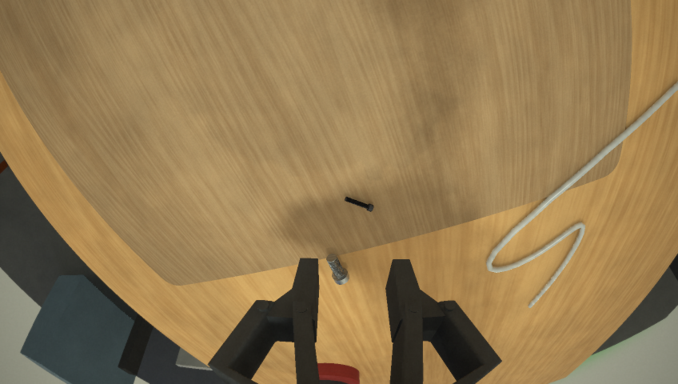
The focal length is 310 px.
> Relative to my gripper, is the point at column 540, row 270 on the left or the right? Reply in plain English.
To line up with the point at column 540, row 270, the gripper must shift right.
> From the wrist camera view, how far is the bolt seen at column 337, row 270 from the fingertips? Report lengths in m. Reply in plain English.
Measured at the fingertips, my distance to the bolt seen at column 337, row 270 is 0.079 m.
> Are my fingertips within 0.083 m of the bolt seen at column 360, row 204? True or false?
true
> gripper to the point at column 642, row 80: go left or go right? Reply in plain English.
In this image, the point at column 642, row 80 sits on the gripper's right.
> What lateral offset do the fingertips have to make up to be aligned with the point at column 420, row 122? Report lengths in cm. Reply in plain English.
The side-to-side move that centers the gripper on the point at column 420, row 122 is 3.5 cm to the right.
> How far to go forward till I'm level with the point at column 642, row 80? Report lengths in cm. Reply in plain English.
Counting only the direction the gripper points, the point at column 642, row 80 is ahead of the jaw tips by 5.5 cm.
